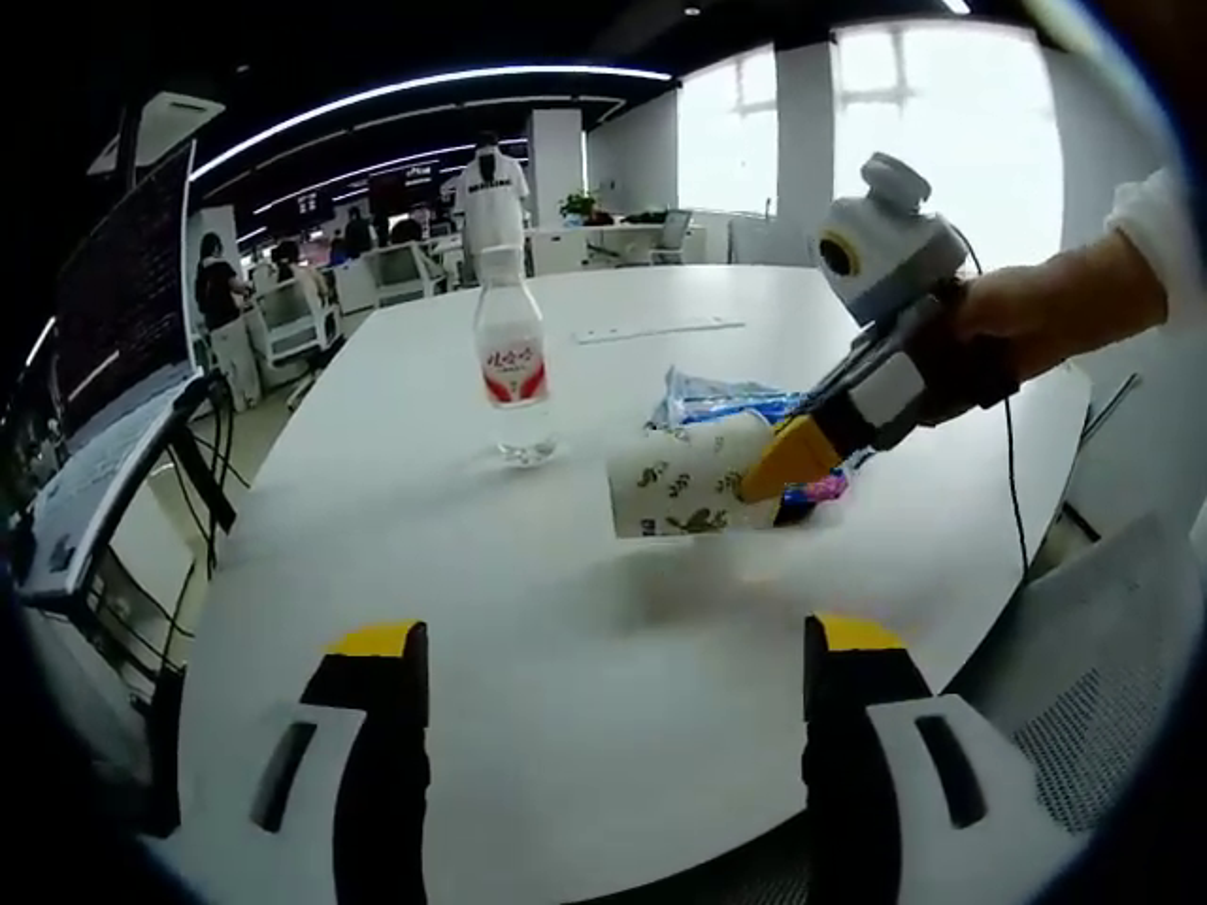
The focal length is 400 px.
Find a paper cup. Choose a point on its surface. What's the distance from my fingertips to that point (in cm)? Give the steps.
Where the fingertips would meet: pixel (608, 602), depth ~ 12.4 cm
Paper cup: pixel (676, 481), depth ~ 18.3 cm
Ahead = object depth - fingertip depth = 18.3 - 12.4 = 5.9 cm
Right of the fingertips ~ 3.0 cm
Down from the fingertips ~ -3.5 cm
Distance = sqrt(ahead**2 + right**2 + down**2) = sqrt(5.9**2 + 3.0**2 + (-3.5)**2) = 7.5 cm
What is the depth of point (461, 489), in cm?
30.8
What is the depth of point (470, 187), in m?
2.14
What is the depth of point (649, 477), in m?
0.18
